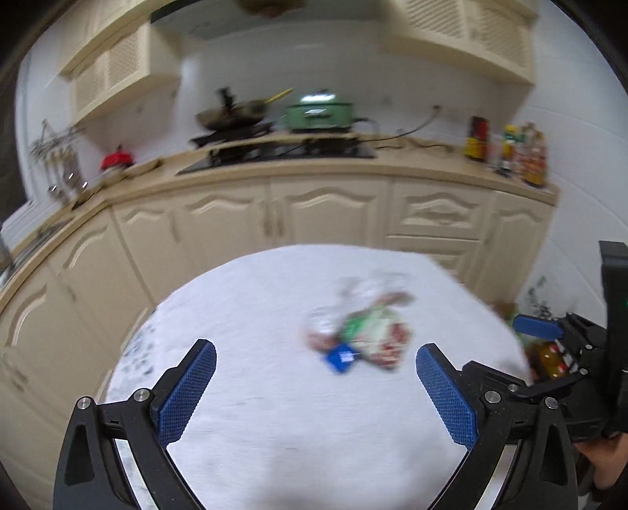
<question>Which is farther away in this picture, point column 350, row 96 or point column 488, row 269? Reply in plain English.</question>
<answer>Given point column 350, row 96 and point column 488, row 269, the farther one from the lens is point column 350, row 96.</answer>
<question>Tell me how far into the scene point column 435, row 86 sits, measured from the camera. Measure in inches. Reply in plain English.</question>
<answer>The depth of point column 435, row 86 is 39.7 inches.</answer>
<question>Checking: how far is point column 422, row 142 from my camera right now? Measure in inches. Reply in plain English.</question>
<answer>Point column 422, row 142 lies at roughly 48.0 inches from the camera.</answer>
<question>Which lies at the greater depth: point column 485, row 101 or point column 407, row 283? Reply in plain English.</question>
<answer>Of point column 485, row 101 and point column 407, row 283, the one sitting further away is point column 485, row 101.</answer>
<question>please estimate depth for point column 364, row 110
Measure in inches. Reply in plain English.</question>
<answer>The distance from the camera to point column 364, row 110 is 47.3 inches.</answer>
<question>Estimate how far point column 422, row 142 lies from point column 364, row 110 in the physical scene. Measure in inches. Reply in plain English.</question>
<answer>The distance from point column 364, row 110 to point column 422, row 142 is 15.6 inches.</answer>
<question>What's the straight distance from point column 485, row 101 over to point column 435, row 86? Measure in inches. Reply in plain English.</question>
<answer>In the real scene, point column 485, row 101 and point column 435, row 86 are separated by 13.4 inches, point to point.</answer>
